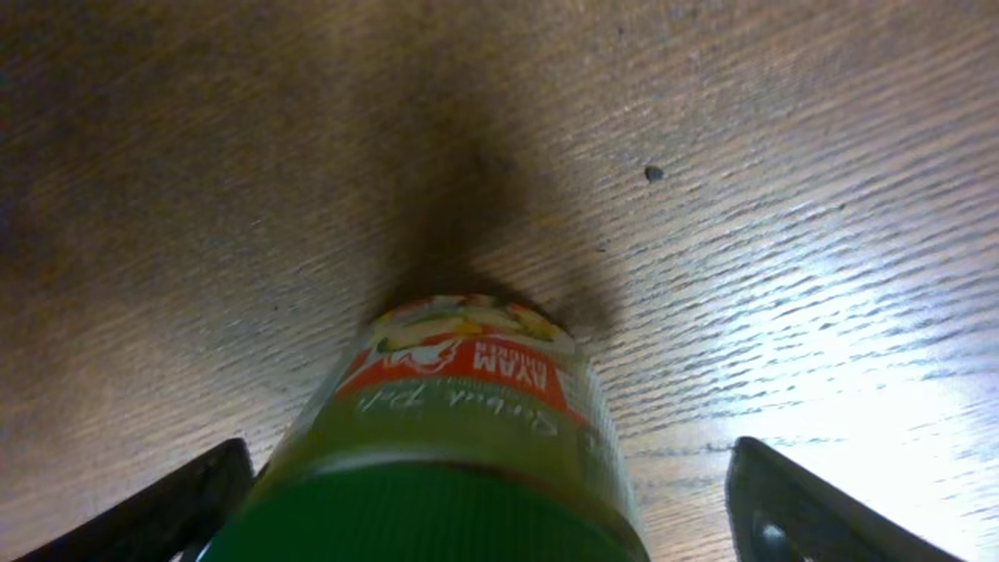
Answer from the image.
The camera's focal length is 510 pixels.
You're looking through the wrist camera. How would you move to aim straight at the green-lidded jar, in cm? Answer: 0.6 cm left / 2.5 cm up.
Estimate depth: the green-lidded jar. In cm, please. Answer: Around 6.2 cm.
